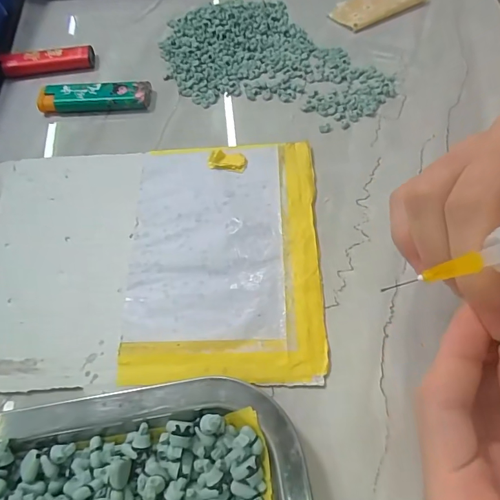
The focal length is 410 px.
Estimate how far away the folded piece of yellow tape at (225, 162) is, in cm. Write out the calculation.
Opposite edges: (208, 157), (247, 162)
Real span ≈ 2.5 cm
Span in pixels = √((247 - 208)² + (162 - 157)²) = 39 px
Depth = focal length · real span / span in pixels = 410 · 2.5 / 39 = 26.3 cm
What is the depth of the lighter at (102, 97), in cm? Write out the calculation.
Opposite edges: (37, 100), (151, 95)
Real span ≈ 8.5 cm
Span in pixels = √((151 - 37)² + (100 - 95)²) = 114 px
Depth = focal length · real span / span in pixels = 410 · 8.5 / 114 = 30.6 cm
